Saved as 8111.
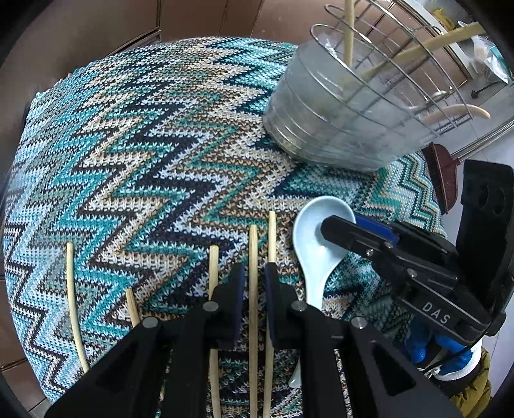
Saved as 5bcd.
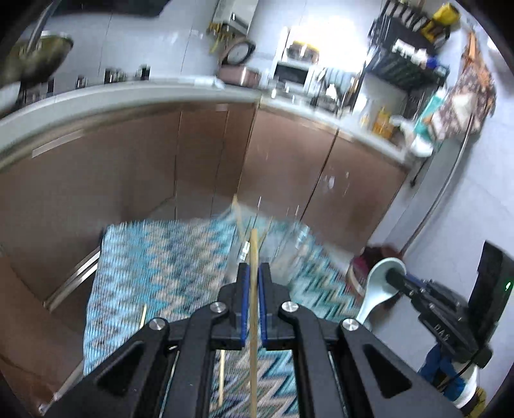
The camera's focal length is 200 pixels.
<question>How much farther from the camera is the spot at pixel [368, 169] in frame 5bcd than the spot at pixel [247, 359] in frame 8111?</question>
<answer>78.3 cm</answer>
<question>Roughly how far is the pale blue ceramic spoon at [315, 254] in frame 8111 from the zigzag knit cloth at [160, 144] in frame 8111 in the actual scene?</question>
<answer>13.7 cm</answer>
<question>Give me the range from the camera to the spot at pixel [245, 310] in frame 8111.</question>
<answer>11.8 cm</answer>
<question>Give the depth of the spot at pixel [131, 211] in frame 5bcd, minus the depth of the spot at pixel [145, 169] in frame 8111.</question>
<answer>35.0 cm</answer>
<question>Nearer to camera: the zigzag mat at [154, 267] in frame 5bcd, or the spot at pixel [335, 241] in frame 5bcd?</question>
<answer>The zigzag mat at [154, 267] in frame 5bcd</answer>
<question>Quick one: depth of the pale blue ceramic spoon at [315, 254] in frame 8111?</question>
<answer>13.1 cm</answer>
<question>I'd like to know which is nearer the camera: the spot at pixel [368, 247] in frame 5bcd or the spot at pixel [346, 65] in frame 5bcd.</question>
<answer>The spot at pixel [368, 247] in frame 5bcd</answer>
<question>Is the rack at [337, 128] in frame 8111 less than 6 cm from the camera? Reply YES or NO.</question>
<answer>NO</answer>
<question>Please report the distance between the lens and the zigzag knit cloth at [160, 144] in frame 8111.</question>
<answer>12.9 cm</answer>
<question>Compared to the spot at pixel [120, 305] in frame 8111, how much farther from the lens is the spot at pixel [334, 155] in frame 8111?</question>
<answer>4.5 cm</answer>
